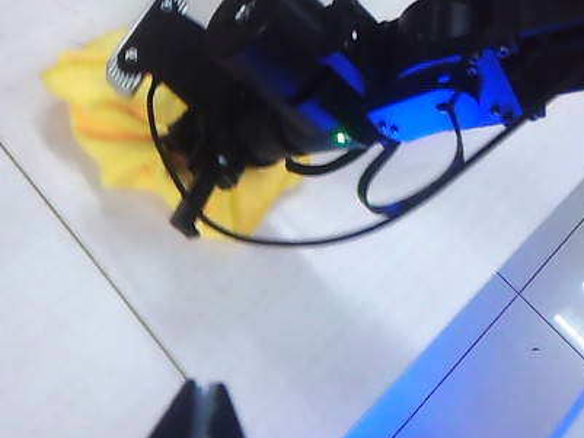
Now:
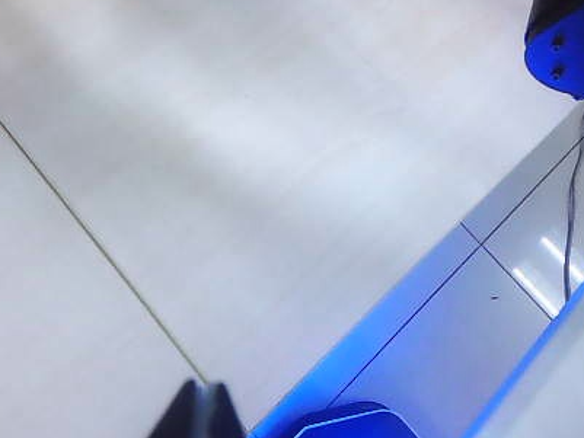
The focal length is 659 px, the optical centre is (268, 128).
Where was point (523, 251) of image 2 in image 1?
[563, 297]
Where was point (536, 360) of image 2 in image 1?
[579, 420]
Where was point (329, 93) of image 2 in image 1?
hidden
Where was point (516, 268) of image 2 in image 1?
[557, 315]
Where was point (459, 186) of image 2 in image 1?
[490, 242]
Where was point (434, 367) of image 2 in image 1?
[476, 423]
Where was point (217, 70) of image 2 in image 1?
hidden
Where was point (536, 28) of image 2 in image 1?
moved
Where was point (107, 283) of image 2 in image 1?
[142, 349]
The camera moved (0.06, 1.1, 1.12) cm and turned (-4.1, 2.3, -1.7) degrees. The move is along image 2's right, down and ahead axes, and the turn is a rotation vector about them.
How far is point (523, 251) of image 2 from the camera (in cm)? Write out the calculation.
Same point in image 1: (563, 297)
Lens distortion: small
Without the rotation = (563, 297) rotated by (4.1, -2.3, 1.7) degrees = (523, 253)
Shift in y = 253 - 251 = 2 px, too small to triangulate
Depth by eye: about 147.4 cm
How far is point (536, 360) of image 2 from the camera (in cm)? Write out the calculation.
Same point in image 1: (579, 420)
Lens distortion: small
Without the rotation = (579, 420) rotated by (4.1, -2.3, 1.7) degrees = (531, 369)
Shift in y = 369 - 360 = 9 px, too small to triangulate
Depth by eye: about 50.4 cm
